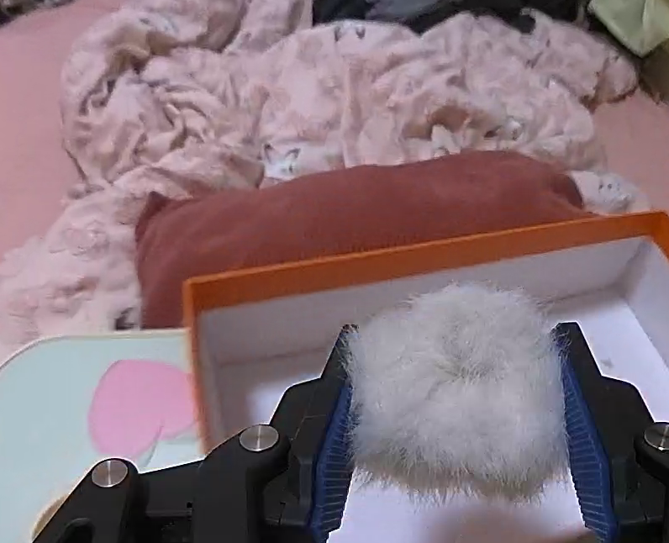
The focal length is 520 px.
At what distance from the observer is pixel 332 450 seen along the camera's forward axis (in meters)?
0.09

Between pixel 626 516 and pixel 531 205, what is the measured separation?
300 millimetres

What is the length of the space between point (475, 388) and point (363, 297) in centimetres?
12.5

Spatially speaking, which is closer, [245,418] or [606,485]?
[606,485]

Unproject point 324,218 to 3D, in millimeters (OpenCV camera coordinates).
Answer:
(-6, -31, 312)

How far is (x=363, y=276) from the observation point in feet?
0.69

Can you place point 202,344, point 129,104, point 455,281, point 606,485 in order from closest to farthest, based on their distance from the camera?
point 606,485 < point 202,344 < point 455,281 < point 129,104

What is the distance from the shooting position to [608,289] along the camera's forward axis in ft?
0.87

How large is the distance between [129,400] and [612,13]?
113.6 cm

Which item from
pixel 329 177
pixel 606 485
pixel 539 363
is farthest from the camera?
pixel 329 177

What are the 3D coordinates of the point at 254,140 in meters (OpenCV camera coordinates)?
(-0.089, -0.135, 0.537)

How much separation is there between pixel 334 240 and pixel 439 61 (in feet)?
1.39

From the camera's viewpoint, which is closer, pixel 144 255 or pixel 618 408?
pixel 618 408

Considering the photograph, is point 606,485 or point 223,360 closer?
point 606,485

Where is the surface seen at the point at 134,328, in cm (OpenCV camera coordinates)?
(-15.4, 4.5, 37.2)

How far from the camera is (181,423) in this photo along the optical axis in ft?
0.74

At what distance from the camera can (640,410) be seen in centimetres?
7.9

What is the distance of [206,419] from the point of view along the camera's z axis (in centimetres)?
17.2

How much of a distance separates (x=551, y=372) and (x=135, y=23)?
0.70m

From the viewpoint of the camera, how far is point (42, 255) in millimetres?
399

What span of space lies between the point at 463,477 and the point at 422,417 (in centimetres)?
1.6

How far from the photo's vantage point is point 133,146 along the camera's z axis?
19.37 inches

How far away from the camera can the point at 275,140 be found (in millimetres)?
551
